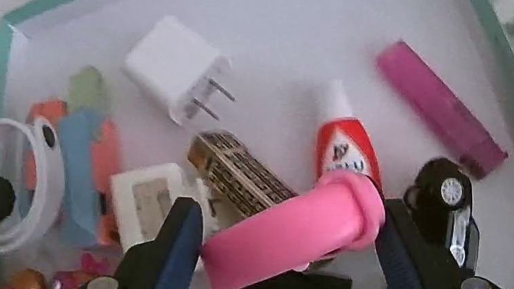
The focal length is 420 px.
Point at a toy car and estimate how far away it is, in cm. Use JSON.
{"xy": [448, 210], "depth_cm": 15.1}
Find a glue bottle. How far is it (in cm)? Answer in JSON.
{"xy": [345, 145], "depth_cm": 18.0}
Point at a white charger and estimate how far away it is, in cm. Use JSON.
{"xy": [178, 77], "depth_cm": 20.0}
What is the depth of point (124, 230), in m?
0.17
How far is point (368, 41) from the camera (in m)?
0.22
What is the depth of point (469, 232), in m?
0.15
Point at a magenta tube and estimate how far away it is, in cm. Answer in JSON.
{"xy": [441, 111], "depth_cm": 19.1}
